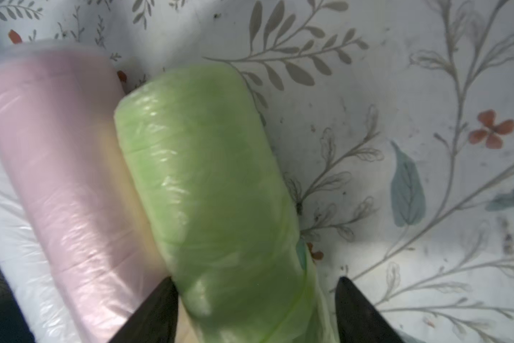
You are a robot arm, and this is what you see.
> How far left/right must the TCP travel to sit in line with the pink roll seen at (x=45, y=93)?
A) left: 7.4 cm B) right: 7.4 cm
A) left: 7.4 cm
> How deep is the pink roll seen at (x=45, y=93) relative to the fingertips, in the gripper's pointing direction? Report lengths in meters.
0.019 m
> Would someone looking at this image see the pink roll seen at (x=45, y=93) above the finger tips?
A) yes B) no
A) yes
